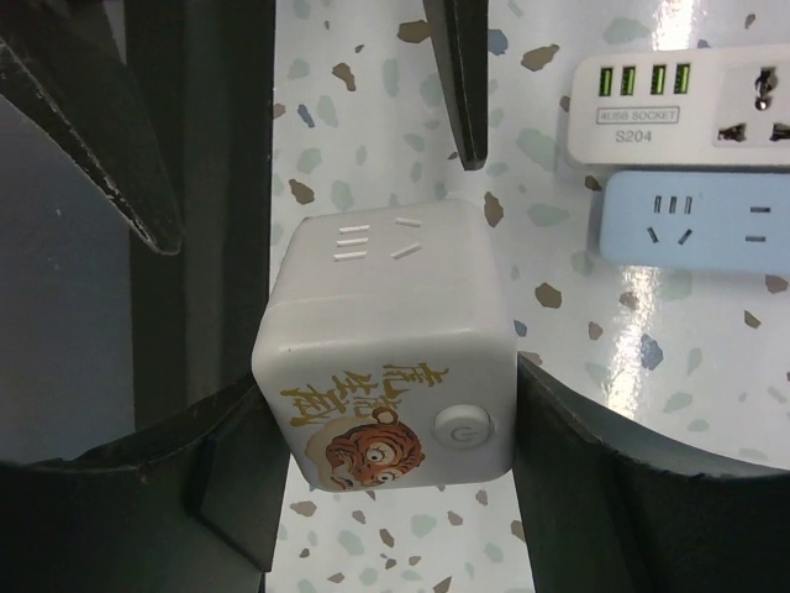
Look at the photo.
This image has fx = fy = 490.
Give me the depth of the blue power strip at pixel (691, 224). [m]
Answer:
0.220 metres, roughly.
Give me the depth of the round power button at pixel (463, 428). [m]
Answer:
0.109 metres, roughly.
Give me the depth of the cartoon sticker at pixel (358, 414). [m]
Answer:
0.109 metres, roughly.
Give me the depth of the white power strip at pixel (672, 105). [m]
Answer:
0.213 metres, roughly.
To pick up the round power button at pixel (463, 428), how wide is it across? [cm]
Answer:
About 1.3 centimetres across.
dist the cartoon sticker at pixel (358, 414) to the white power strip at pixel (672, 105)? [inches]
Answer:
The distance is about 7.9 inches.
